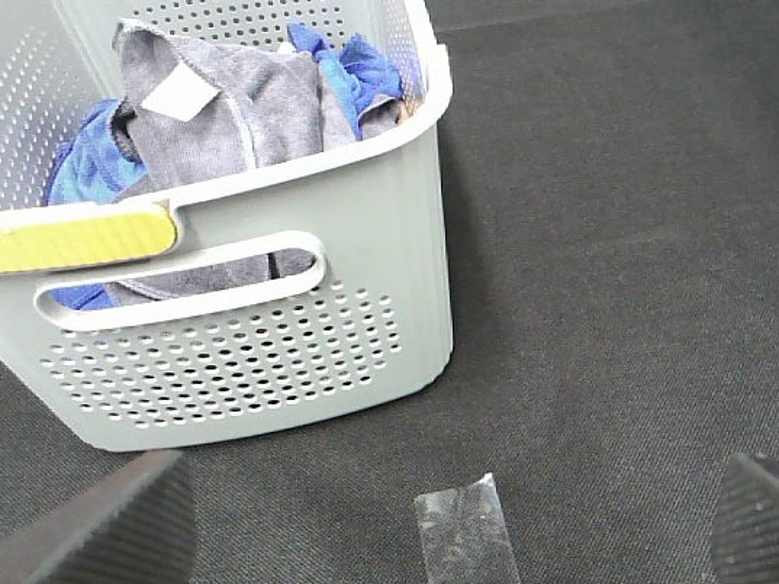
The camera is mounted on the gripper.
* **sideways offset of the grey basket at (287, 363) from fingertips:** left by 8.4 cm
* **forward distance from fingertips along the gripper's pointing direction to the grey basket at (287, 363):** 23.3 cm
